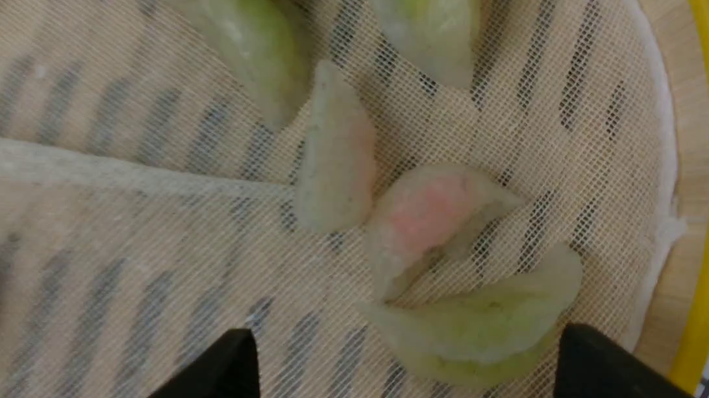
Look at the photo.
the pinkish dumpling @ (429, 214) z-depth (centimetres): 15.0
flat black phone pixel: no flat black phone visible
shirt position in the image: shirt not visible
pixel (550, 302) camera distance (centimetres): 14.9
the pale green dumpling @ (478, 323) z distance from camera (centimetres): 14.8
